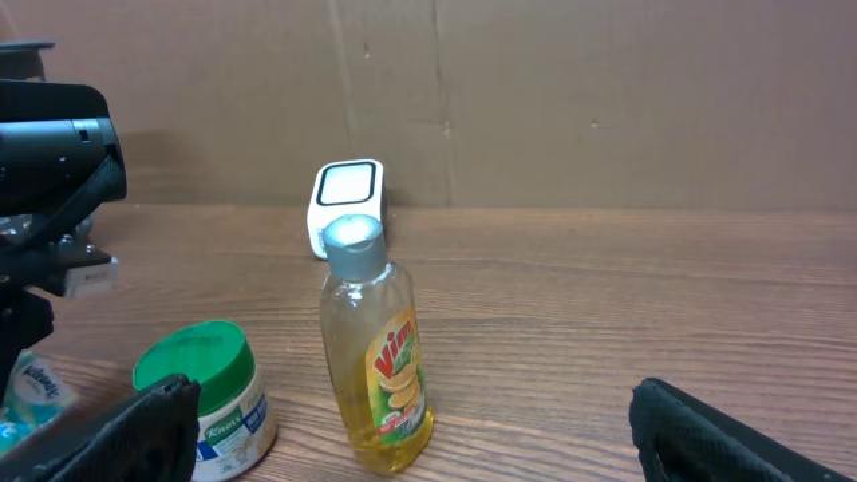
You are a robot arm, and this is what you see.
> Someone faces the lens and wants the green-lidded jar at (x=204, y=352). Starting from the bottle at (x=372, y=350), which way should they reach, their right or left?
Right.
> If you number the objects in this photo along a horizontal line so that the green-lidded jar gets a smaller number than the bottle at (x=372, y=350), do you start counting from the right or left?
Left.
